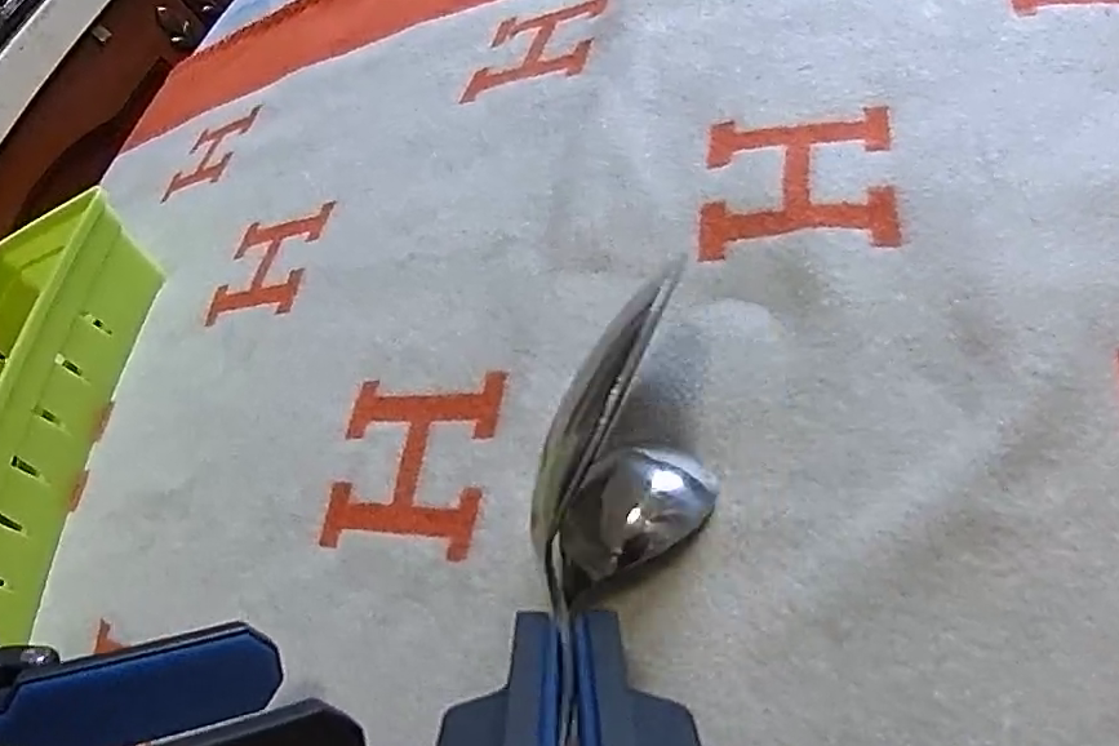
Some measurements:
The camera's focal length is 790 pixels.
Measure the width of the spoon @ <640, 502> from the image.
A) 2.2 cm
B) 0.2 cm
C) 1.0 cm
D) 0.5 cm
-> A
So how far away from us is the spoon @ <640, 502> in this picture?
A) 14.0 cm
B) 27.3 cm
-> A
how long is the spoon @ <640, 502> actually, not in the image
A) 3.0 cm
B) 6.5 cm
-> A
